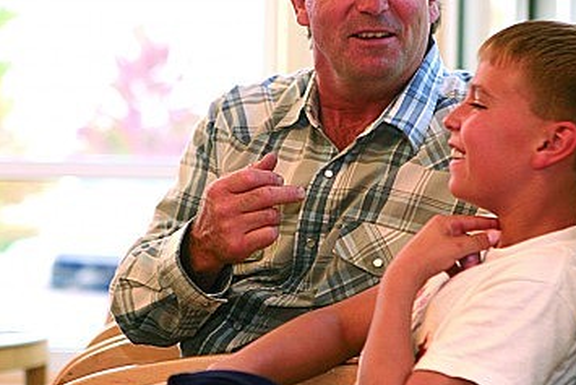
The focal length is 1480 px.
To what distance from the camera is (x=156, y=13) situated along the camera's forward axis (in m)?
6.29

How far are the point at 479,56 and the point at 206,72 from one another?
4526 millimetres

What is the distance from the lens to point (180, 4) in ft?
20.6

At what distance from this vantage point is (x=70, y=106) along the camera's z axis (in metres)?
6.25

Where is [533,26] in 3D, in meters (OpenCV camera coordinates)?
(0.29, -0.20, 1.75)

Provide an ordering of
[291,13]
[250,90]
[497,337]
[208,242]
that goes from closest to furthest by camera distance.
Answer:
[497,337], [208,242], [250,90], [291,13]

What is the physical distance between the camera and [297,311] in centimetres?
228

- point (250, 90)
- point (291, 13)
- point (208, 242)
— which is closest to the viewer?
point (208, 242)

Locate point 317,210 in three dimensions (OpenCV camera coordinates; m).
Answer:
(0.05, 0.03, 2.30)

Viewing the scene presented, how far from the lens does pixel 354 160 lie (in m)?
2.31

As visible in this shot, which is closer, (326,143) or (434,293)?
(434,293)

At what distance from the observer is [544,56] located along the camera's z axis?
1.70 m

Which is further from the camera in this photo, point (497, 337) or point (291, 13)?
point (291, 13)

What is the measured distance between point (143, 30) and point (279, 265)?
13.4ft

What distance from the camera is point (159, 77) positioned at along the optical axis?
6309 mm

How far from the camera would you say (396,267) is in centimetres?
170

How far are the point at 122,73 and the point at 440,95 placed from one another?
4084 millimetres

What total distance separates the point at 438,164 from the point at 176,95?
4.11 m

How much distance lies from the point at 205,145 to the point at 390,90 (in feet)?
1.16

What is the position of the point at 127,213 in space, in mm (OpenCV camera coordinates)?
(-677, 89, 6267)

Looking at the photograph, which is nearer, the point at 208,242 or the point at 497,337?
the point at 497,337

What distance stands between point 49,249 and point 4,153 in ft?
1.46

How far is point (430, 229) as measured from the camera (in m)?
1.72
